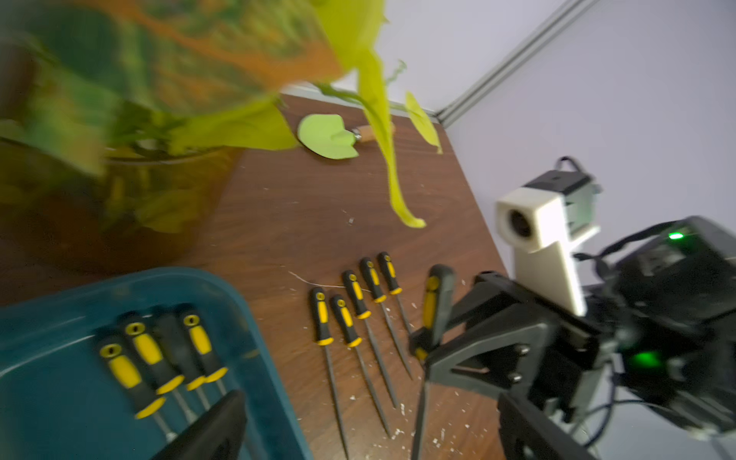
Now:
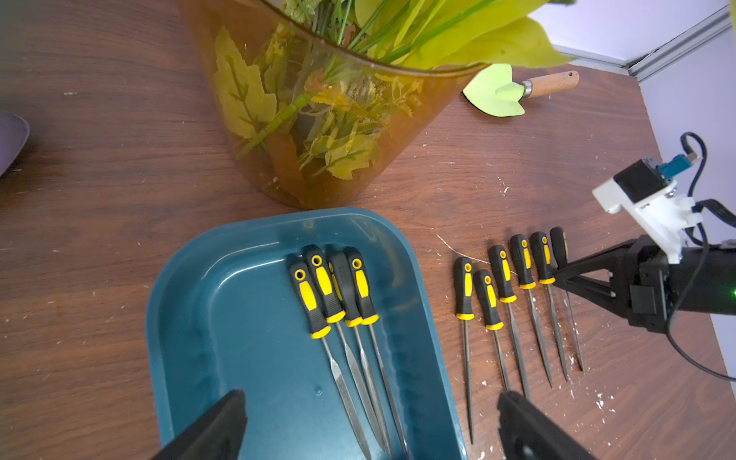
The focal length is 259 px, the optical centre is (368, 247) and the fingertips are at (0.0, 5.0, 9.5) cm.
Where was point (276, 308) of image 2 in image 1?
[85, 393]
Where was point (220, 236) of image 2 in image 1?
out of view
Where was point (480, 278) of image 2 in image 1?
[334, 302]
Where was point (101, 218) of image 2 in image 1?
out of view
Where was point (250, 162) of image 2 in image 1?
[21, 231]
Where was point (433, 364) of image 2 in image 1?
[281, 411]
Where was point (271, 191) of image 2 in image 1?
[61, 260]
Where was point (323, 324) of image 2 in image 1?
[152, 397]
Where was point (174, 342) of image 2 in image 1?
out of view
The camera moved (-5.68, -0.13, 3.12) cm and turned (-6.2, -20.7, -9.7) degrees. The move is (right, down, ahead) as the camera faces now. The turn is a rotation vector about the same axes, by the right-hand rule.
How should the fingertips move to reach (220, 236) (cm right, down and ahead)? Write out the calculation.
Same point in image 1: out of view, so can't triangulate
Depth by eye ≈ 15.3 cm
Right of the camera = (x − centre x) × depth ÷ focal length = (220 − 368) × 15.3 ÷ 259 = -8.7 cm
Down from the camera = (y − centre y) × depth ÷ focal length = (236 − 247) × 15.3 ÷ 259 = -0.6 cm
From the fingertips = (right, down, depth) − fingertips = (-8.7, -0.6, 15.3) − (0.0, 5.0, 9.5) = (-8.7, -5.6, 5.8) cm
Would closing now pinch that exact spot? no
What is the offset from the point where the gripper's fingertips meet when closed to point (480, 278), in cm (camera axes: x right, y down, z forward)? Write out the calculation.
Same point in image 1: (334, 302)
Lens distortion: small
With the camera's turn undone = (334, 302) rotated by (6.2, 20.7, 9.7) degrees = (422, 275)
Disparity in x = 422 − 480 = -58 px
Pixels from centre = 422 − 368 = 54 px
Depth = (focal length × move right − pixels from centre × move ahead) ÷ disparity = (259 × (-5.68) − 54 × 3.12) ÷ (-58) = (-1471.12 − 168.48) ÷ (-58) = -1639.6 ÷ (-58) = 28.3 cm
Right of the camera ≈ 12.2 cm
Down from the camera ≈ 3.1 cm
From the fingertips = (right, down, depth) − fingertips = (12.2, 3.1, 28.3) − (0.0, 5.0, 9.5) = (12.2, -1.9, 18.8) cm
Would closing now pinch that exact spot? no
